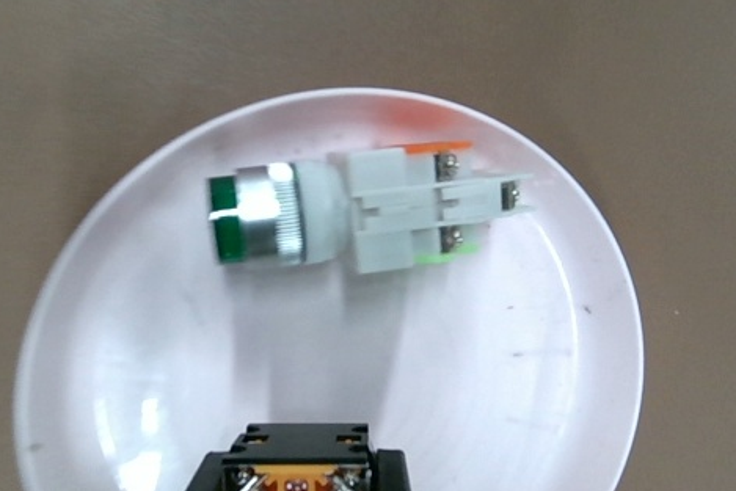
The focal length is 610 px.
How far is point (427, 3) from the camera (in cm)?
17.9
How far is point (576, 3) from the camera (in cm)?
18.7
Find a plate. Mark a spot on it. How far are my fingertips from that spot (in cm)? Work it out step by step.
Where the fingertips would meet: at (304, 486), depth ≈ 16.4 cm
Plate: at (491, 363), depth ≈ 20.1 cm
Ahead = object depth − fingertip depth = 20.1 − 16.4 = 3.7 cm
Right of the fingertips ≈ 6.0 cm
Down from the fingertips ≈ -2.7 cm
Straight-line distance = √(ahead² + right² + down²) = √(3.7² + 6.0² + (-2.7)²) = 7.5 cm
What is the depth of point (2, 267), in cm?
16.9
